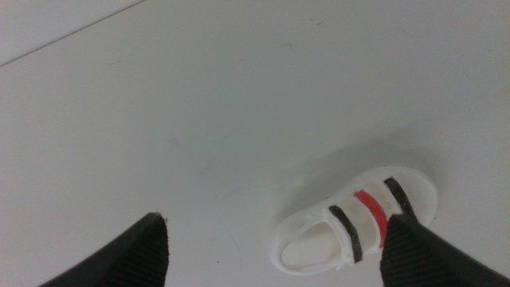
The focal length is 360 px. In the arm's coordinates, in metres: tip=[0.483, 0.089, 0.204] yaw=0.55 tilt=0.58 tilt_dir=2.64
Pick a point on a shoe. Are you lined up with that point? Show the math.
Shoe: pixel (358, 223)
Going straight down, the gripper lands at: (327, 215)
Offset right in the image ≈ 0.021 m
Offset up in the image ≈ -0.004 m
Image right, in the arm's axes = (cos(yaw), sin(yaw)) = (cos(0.55), sin(0.55)) = (0.853, 0.523)
Image up, in the arm's axes = (-sin(yaw), cos(yaw)) = (-0.523, 0.853)
Move = offset right · image right + offset up · image up = 0.021 · (0.853, 0.523) + (-0.004) · (-0.523, 0.853) = (0.020, 0.008) m
Goal = tip + move = (0.483, 0.089) + (0.020, 0.008) = (0.503, 0.097) m
Distance to move = √(0.020² + 0.008²) = 0.022 m
Lined up (within 0.02 m)? 0.022 ≥ 0.02, so no
